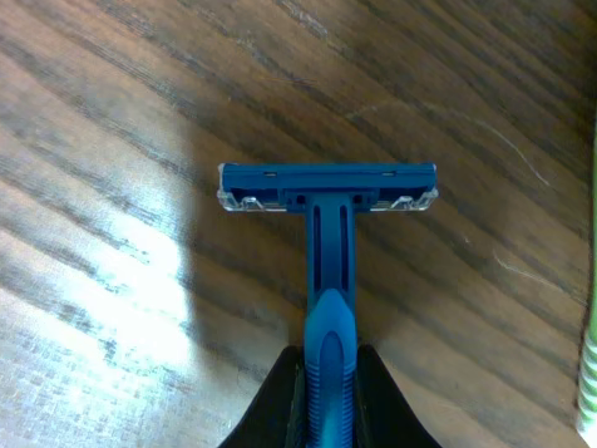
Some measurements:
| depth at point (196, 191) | 9 centimeters |
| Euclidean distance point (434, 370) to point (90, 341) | 9 centimeters |
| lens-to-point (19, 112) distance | 8 centimeters |
